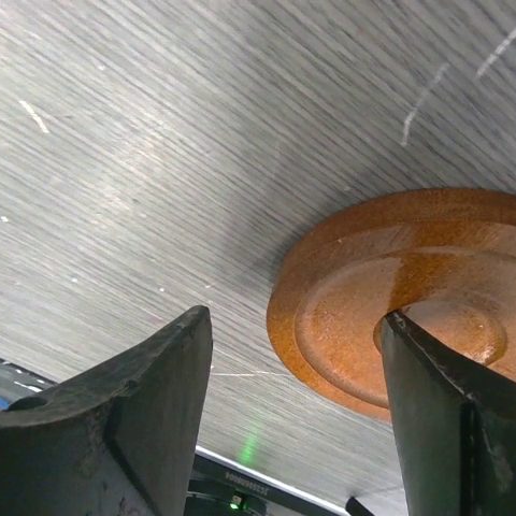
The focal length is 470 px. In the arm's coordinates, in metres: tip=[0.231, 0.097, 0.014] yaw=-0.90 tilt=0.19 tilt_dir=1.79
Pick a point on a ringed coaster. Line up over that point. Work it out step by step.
Ringed coaster: at (504, 274)
Spot straight below the gripper: (295, 315)
Gap right in the picture ≈ 0.056 m
Gap up in the picture ≈ 0.029 m
Picture right, in the arm's axes = (cos(yaw), sin(yaw)) = (cos(-0.90), sin(-0.90)) = (0.622, -0.783)
Picture up, in the arm's axes = (-sin(yaw), cos(yaw)) = (0.783, 0.622)
Move = gap right × picture right + gap up × picture up = 0.056 × (0.622, -0.783) + 0.029 × (0.783, 0.622) = (0.058, -0.026) m
New position = tip + move = (0.231, 0.097) + (0.058, -0.026) = (0.289, 0.071) m
Length of the move = √(0.058² + (-0.026)²) = 0.064 m
Lined up before moving (within 0.02 m)? 0.064 ≥ 0.02, so no
